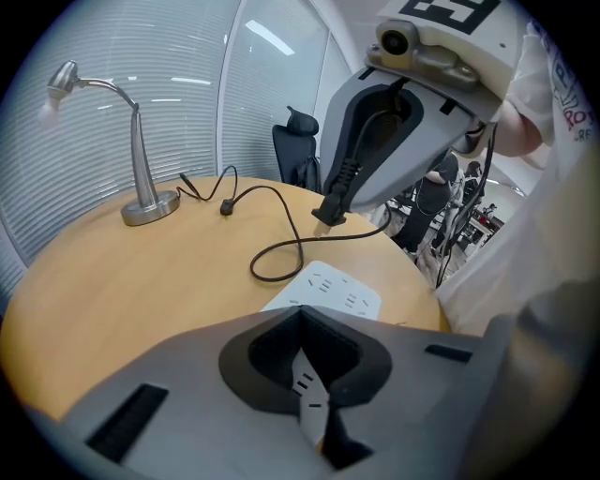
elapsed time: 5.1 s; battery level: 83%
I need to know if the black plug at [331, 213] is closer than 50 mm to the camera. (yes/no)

No.

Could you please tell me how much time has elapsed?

The elapsed time is 5.1 s.

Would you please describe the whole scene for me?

A lamp, a dark cable and a power strip are on a rounded table in what looks like an office, with window blinds and a dark chair behind it. One gripper is at the bottom of the view, and another device like it is held above the table at the upper right. Part of a person in light clothing can be seen on the right.

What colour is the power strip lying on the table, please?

The power strip is white.

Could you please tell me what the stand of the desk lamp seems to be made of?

Shiny, silvery metal.

